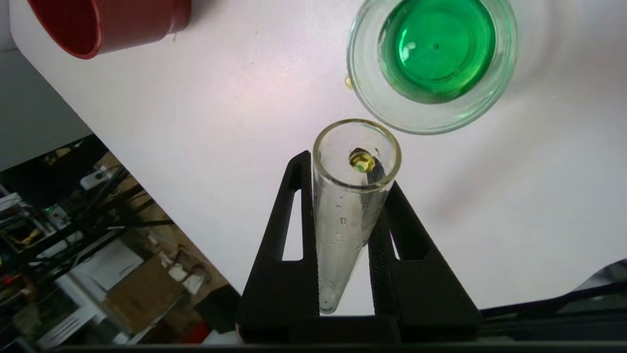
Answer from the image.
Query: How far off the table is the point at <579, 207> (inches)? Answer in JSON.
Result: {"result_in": 0.0}
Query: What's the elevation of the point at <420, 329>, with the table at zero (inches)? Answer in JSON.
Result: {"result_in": 7.2}
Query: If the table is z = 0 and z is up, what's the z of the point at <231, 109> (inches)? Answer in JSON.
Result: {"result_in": 0.0}
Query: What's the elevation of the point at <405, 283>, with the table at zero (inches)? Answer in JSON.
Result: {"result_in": 6.8}
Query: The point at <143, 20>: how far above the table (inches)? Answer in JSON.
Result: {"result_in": 2.2}
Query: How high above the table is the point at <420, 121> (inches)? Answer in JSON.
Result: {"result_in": 1.2}
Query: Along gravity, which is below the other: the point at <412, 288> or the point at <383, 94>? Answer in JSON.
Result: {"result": "point at <383, 94>"}
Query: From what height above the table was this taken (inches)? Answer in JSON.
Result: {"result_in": 8.9}
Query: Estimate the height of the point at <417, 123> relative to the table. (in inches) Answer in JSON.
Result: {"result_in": 1.3}
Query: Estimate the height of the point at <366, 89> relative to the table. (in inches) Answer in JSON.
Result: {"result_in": 1.4}
